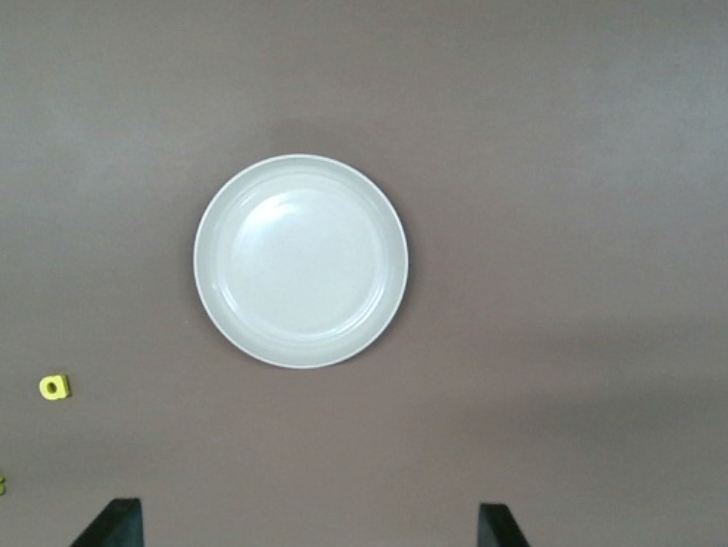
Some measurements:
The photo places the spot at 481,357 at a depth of 56.4 centimetres.
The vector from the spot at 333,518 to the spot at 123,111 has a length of 45.4 centimetres.
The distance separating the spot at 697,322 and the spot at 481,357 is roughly 21.6 centimetres.
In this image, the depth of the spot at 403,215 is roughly 55.2 centimetres.
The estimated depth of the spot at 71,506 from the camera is 57.6 centimetres.
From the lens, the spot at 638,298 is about 56.0 centimetres away.
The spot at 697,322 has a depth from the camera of 56.2 centimetres.
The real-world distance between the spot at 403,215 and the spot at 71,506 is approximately 45.7 centimetres.
